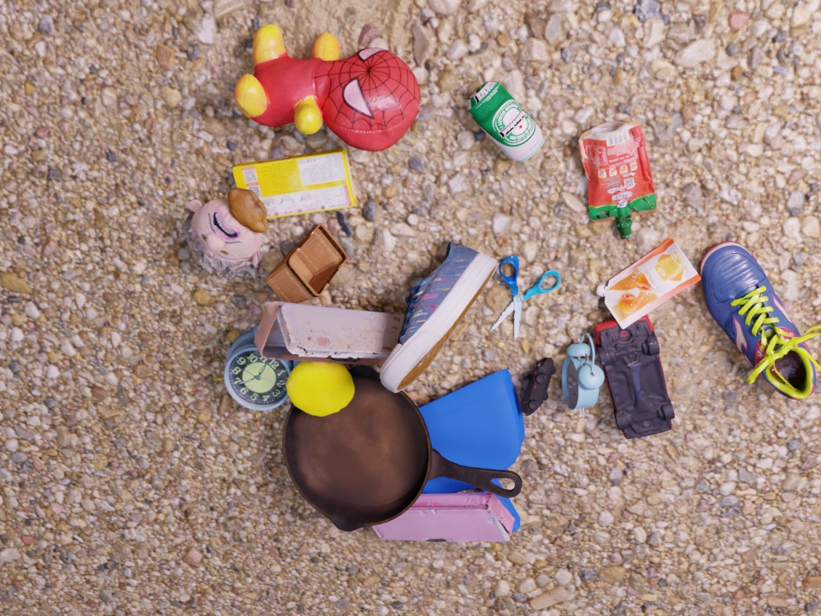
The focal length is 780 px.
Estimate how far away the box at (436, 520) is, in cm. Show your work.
Edges: (373, 526), (514, 526)
Real span ≈ 21.3 cm
Span in the image = 514 - 373 = 141 px
Depth = focal length * real span / span in the image = 780 * 21.3 / 141 = 117.8 cm
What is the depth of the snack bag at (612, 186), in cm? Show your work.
Edges: (610, 122), (627, 238)
Real span ≈ 14.9 cm
Span in the image = sqrt((627 - 610)^2 + (238 - 122)^2) = 117 px
Depth = focal length * real span / span in the image = 780 * 14.9 / 117 = 99.3 cm
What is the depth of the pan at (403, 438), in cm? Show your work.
Edges: (282, 447), (521, 447)
Real span ≈ 34.4 cm
Span in the image = 521 - 282 = 239 px
Depth = focal length * real span / span in the image = 780 * 34.4 / 239 = 112.3 cm
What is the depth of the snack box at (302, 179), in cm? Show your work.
Edges: (236, 186), (350, 170)
Real span ≈ 15.2 cm
Span in the image = sqrt((350 - 236)^2 + (186 - 170)^2) = 115 px
Depth = focal length * real span / span in the image = 780 * 15.2 / 115 = 103.1 cm
